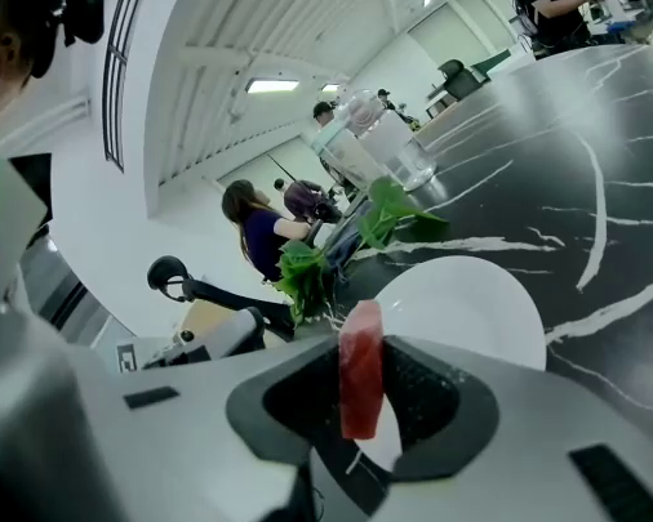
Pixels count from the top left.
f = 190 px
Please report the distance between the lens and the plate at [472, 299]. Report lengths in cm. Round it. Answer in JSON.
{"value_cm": 11}
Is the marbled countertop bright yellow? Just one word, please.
No
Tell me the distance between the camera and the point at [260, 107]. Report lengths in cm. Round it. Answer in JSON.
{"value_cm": 278}
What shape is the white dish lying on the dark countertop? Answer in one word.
Round
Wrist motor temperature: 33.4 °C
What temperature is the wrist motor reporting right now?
The wrist motor is reporting 33.4 °C.
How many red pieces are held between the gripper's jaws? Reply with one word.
One
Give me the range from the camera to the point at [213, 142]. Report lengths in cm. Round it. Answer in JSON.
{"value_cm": 268}
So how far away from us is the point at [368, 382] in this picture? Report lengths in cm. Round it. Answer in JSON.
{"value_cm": 9}
